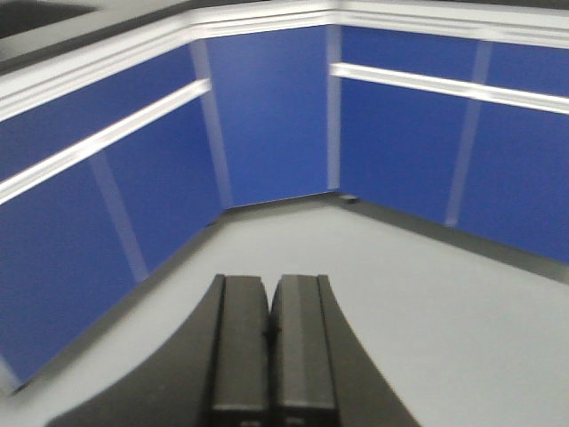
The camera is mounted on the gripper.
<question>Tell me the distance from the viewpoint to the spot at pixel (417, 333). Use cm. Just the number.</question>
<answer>114.7</answer>
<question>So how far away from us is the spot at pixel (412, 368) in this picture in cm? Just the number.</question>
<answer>106.1</answer>
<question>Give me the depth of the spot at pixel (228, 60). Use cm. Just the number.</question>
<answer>113.0</answer>
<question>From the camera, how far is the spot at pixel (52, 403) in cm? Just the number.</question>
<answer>100.9</answer>
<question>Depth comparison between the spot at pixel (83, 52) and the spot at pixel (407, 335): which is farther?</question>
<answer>spot at pixel (407, 335)</answer>
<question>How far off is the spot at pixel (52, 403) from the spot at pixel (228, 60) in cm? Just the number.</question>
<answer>91.9</answer>
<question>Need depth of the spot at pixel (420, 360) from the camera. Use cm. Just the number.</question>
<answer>108.0</answer>
